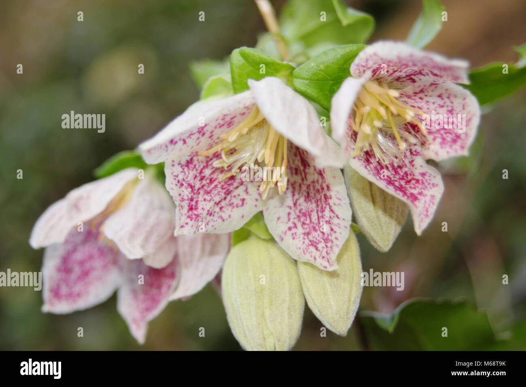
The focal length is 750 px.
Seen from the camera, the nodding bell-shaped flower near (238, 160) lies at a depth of 18.1 centimetres.
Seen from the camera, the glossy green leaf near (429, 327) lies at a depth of 21.2 centimetres.
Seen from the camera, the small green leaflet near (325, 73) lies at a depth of 16.8 centimetres.
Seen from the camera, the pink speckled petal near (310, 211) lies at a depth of 17.5 centimetres.
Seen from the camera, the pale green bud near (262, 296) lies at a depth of 17.5 centimetres.
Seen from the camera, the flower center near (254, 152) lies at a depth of 18.0 centimetres.
